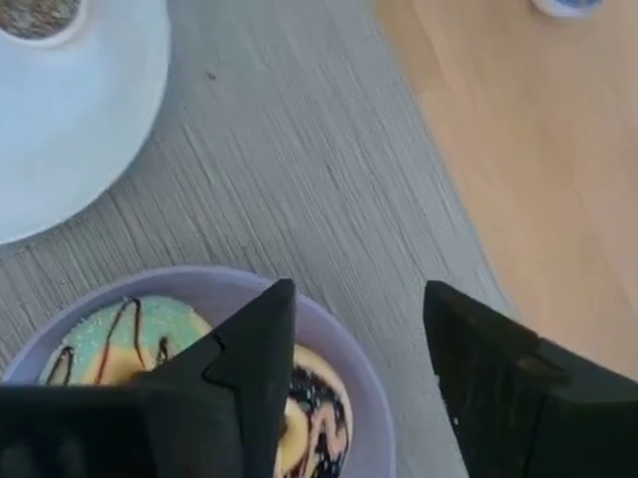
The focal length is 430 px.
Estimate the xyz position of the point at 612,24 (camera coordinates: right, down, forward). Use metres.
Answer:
(0.177, -0.129, 0.254)

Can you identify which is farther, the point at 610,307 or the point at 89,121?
the point at 610,307

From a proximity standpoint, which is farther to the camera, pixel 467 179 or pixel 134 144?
pixel 467 179

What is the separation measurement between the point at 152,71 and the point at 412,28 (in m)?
0.143

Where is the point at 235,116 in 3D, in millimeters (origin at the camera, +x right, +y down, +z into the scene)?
(-44, -66, 230)

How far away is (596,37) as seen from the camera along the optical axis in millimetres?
253

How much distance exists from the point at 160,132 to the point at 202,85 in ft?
0.110

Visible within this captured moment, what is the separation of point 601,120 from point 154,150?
25.8 cm

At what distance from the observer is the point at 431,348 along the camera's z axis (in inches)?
3.99

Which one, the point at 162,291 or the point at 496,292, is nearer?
the point at 162,291

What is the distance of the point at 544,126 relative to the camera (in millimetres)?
249

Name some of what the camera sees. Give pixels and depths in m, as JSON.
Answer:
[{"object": "green donut", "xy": [124, 341], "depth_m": 0.185}]

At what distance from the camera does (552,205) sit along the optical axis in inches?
9.82

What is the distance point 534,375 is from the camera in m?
0.063

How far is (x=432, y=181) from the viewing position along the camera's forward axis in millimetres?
242

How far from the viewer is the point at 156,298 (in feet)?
0.655

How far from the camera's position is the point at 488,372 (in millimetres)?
74

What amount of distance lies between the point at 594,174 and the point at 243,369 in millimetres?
264
